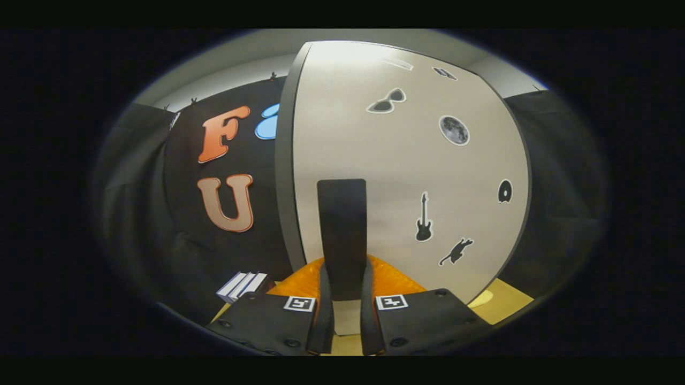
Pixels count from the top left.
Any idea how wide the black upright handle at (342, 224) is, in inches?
1.2 in
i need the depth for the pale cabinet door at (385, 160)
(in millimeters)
151 mm
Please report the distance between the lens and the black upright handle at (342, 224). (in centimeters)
11.1 cm
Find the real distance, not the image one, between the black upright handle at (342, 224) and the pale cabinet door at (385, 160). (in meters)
0.080 m
